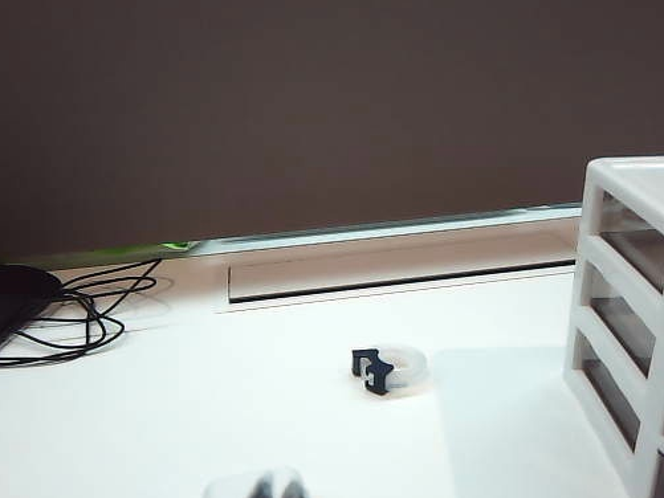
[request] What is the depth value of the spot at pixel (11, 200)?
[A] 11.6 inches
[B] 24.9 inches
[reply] B
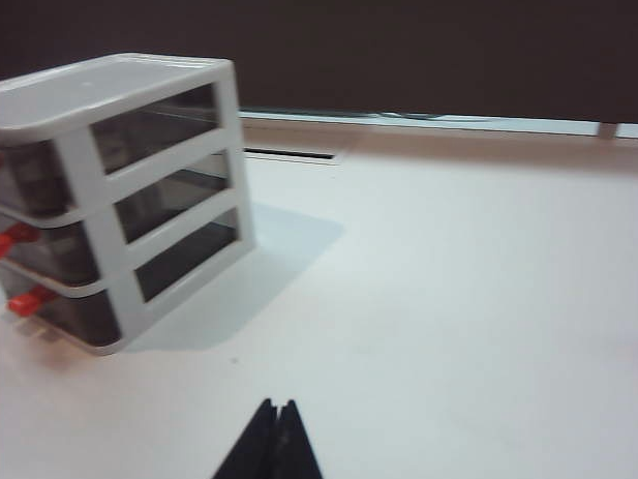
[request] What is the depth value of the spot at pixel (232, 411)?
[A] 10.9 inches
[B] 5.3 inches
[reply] A
